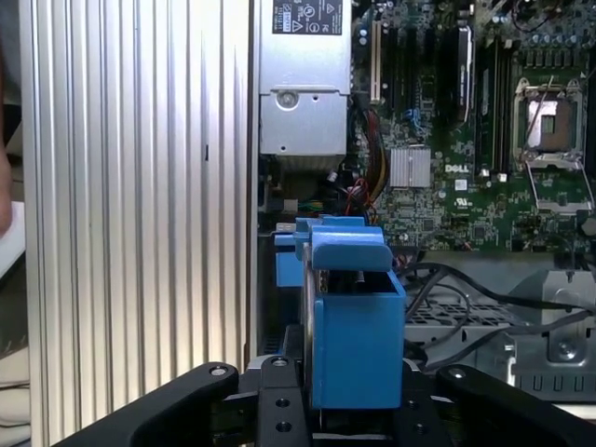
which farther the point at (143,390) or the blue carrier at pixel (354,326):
point at (143,390)
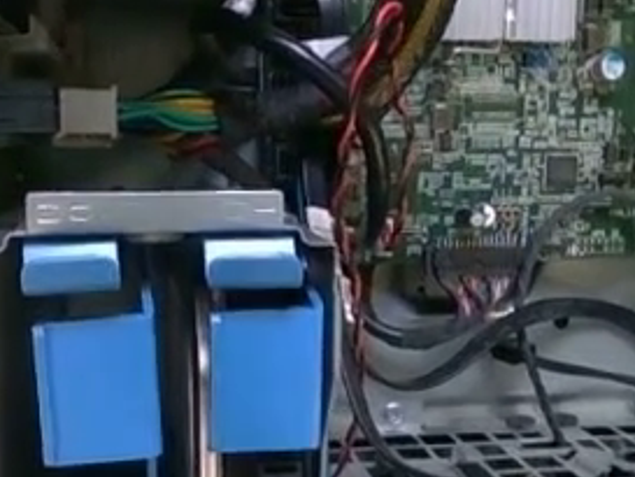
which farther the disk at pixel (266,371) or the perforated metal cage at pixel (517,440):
perforated metal cage
